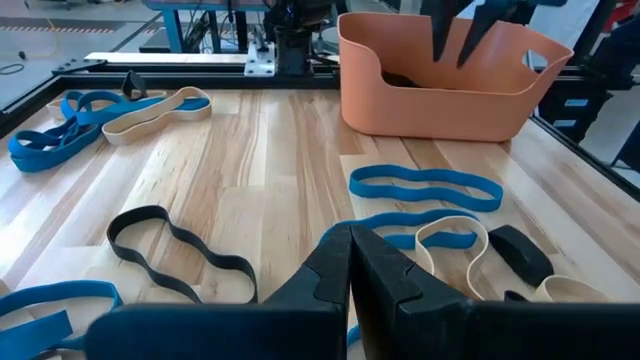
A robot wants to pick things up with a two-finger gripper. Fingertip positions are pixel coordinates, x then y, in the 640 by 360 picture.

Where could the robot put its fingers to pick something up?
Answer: [[415, 166], [420, 211]]

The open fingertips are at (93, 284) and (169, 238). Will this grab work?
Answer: No

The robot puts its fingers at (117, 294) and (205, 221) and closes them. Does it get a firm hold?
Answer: No

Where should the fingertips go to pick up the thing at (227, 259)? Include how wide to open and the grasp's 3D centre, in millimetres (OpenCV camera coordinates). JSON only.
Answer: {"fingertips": [[137, 288], [209, 235]], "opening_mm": 67, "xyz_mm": [-117, 62, 259]}

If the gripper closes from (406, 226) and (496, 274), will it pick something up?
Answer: Yes

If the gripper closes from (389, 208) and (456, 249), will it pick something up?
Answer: No

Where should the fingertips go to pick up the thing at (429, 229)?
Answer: [[397, 225], [495, 267]]

